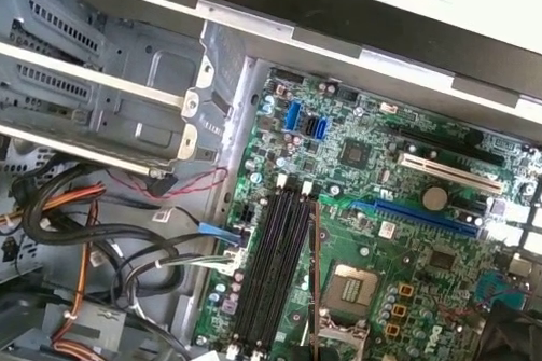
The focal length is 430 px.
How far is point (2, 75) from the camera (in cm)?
23.6
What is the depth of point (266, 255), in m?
0.354
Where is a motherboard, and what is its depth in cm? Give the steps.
Pixel: (425, 193)
Edges: (231, 205), (506, 283)
Apparent span = sqrt((506 - 231)**2 + (283 - 205)**2) = 286 px
Actual span ~ 24.1 cm
Depth = focal length * actual span / apparent span = 430 * 24.1 / 286 = 36.2 cm
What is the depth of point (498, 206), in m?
0.356
